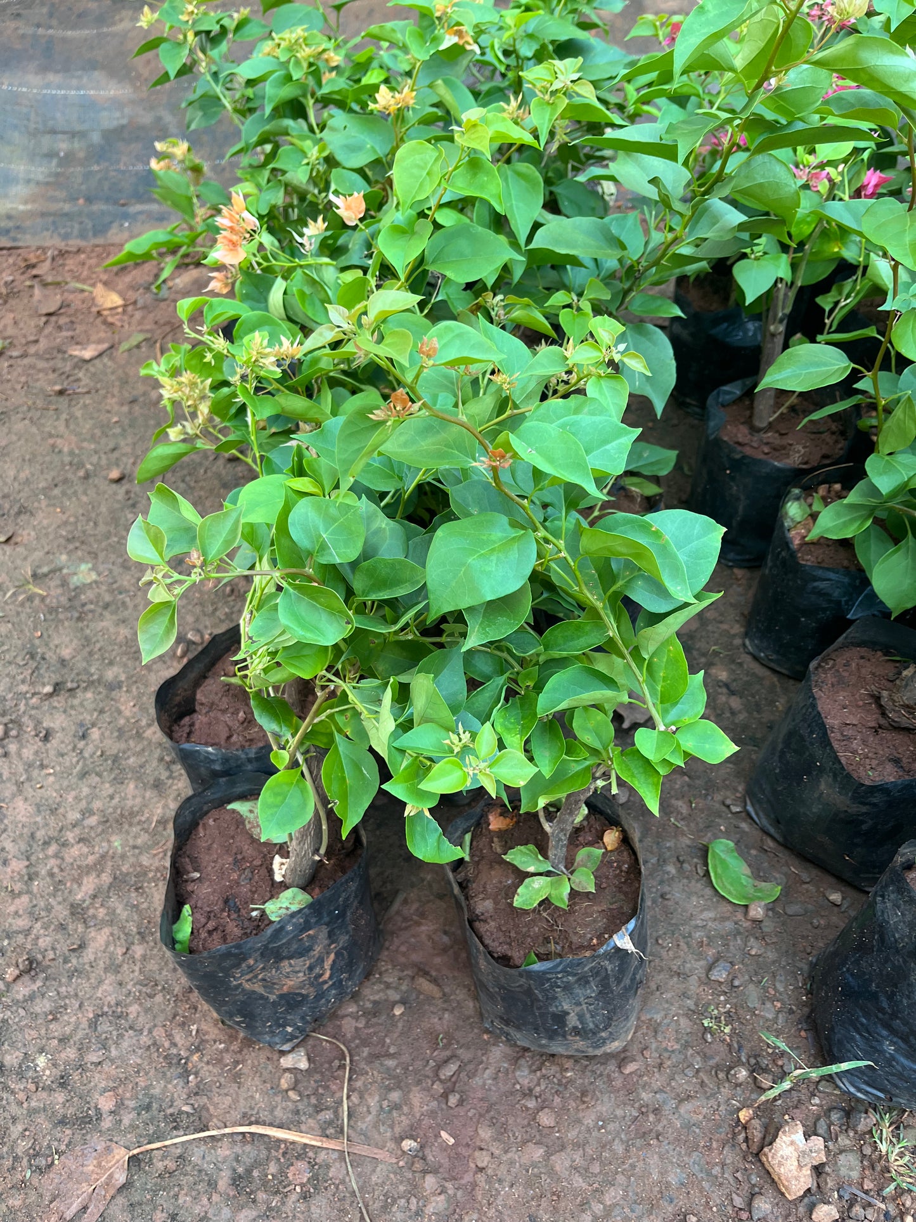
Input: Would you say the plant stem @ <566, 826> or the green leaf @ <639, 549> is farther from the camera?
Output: the plant stem
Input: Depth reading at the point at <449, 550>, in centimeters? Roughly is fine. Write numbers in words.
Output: sixty-three centimetres
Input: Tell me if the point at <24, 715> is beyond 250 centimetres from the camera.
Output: nope
